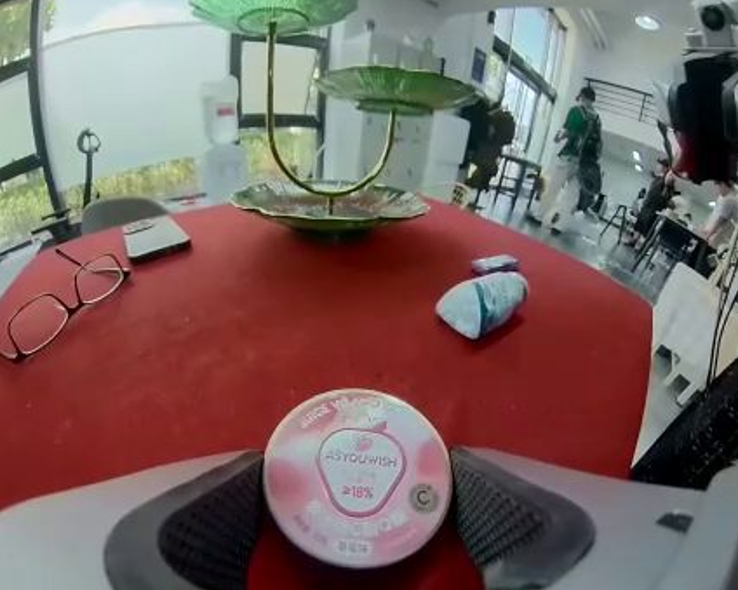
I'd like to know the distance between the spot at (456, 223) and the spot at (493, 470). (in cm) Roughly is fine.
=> 45 centimeters
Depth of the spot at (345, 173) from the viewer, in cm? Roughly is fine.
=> 256 centimeters
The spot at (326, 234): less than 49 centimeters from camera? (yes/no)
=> Yes
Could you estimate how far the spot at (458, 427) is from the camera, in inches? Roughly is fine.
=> 5 inches
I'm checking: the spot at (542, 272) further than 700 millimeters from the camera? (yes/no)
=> No
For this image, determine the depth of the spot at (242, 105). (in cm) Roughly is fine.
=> 212 centimeters
